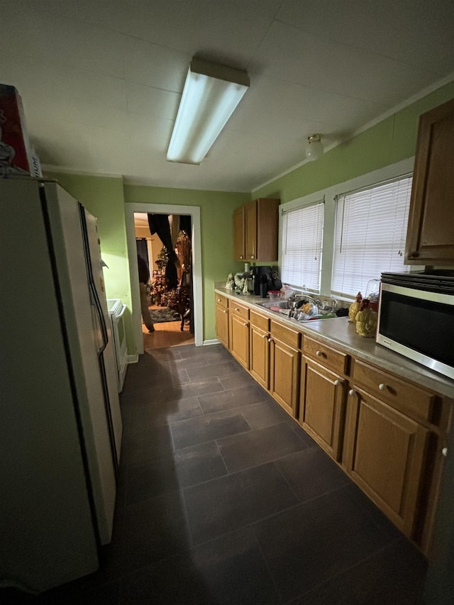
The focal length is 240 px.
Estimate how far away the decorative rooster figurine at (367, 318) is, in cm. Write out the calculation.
Edge pixels: (367, 299), (365, 337)
Real size ≈ 24.6 cm
Apparent size = √((367 - 365)² + (337 - 299)²) = 38 px
Distance = focal length · real size / apparent size = 240 · 24.6 / 38 = 155.4 cm
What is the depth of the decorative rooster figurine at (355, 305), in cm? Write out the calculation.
Edge pixels: (360, 292), (350, 321)
Real size ≈ 22.9 cm
Apparent size = √((360 - 350)² + (321 - 292)²) = 31 px
Distance = focal length · real size / apparent size = 240 · 22.9 / 31 = 177.3 cm
